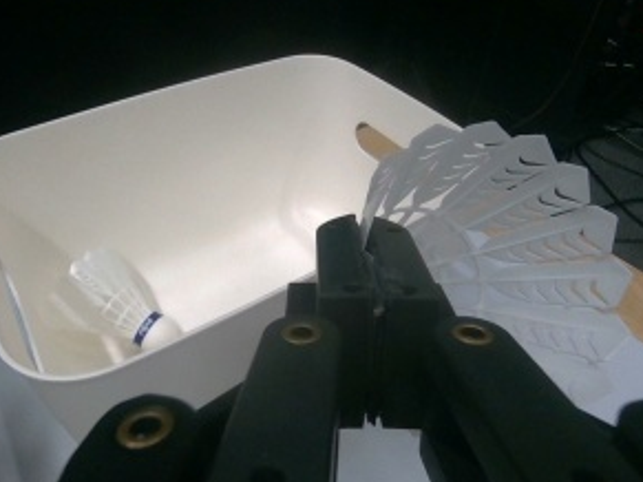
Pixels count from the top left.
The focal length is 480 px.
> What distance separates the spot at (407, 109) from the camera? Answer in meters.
0.317 m
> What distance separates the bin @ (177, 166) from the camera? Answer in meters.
0.346 m
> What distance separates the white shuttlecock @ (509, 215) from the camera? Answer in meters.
0.169 m
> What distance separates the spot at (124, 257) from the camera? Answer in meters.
0.360 m
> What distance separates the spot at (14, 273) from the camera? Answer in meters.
0.269 m
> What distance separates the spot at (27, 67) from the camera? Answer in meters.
1.012 m
